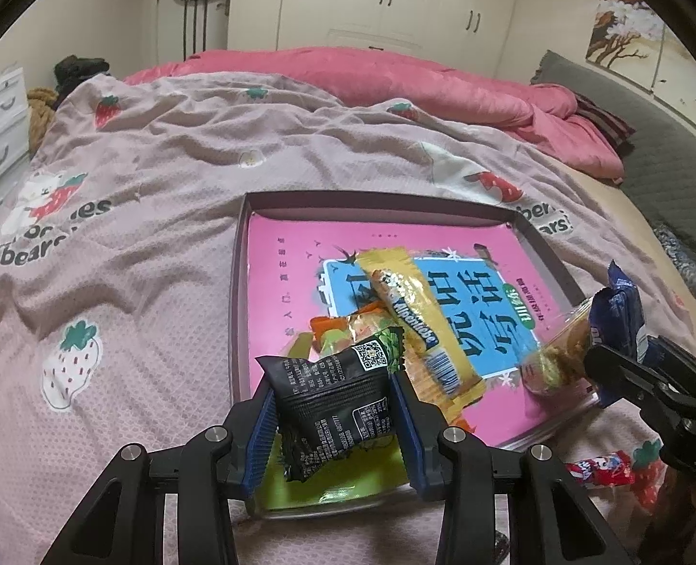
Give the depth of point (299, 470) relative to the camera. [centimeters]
9.5 cm
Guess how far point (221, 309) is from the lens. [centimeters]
18.3 cm
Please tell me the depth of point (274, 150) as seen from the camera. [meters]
0.330 m
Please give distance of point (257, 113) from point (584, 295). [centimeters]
45.8 cm
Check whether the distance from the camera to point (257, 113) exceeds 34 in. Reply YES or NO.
NO
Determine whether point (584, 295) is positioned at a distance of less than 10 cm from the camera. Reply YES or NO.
NO
